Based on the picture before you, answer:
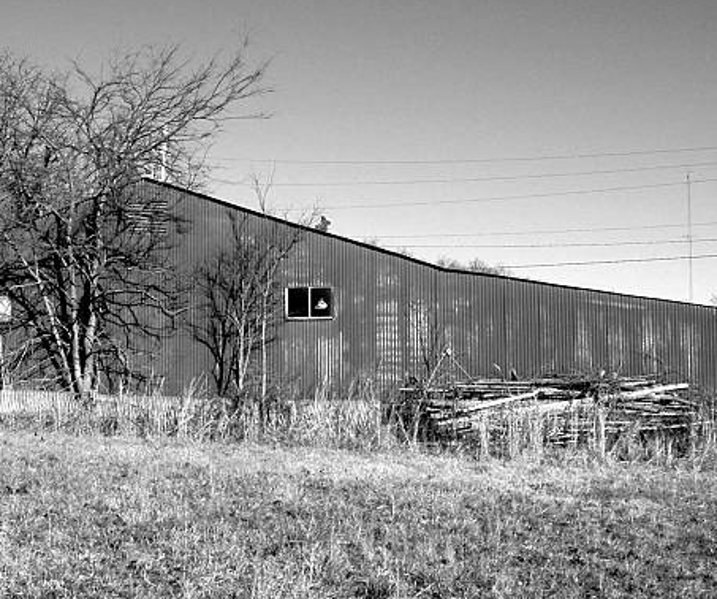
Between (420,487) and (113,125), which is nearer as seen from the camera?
(420,487)

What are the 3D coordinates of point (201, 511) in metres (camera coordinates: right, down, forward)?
(-1.46, 1.97, 8.29)

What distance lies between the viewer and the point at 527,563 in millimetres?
6740

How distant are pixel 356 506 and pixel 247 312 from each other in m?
17.4

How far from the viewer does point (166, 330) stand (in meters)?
26.1

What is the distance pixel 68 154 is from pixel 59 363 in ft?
20.5

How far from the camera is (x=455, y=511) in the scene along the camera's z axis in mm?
8530

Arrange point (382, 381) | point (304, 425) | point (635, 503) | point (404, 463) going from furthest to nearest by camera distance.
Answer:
point (382, 381), point (304, 425), point (404, 463), point (635, 503)

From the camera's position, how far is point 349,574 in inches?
249

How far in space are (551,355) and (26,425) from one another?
51.0ft

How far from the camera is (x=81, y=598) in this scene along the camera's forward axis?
5.57m

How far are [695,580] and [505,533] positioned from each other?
1708mm

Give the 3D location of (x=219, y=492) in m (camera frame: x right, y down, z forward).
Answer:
(-1.45, 2.00, 9.26)

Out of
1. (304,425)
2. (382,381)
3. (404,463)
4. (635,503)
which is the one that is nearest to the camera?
(635,503)

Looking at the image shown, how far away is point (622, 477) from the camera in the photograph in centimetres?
1127

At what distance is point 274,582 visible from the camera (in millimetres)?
5912

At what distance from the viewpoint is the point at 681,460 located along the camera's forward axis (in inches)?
510

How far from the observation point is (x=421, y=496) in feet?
30.3

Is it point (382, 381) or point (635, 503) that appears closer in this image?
point (635, 503)

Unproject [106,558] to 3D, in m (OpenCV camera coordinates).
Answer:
(-1.85, 1.90, 6.50)

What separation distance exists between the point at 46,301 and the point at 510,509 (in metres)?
20.0

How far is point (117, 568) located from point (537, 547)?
3260 millimetres
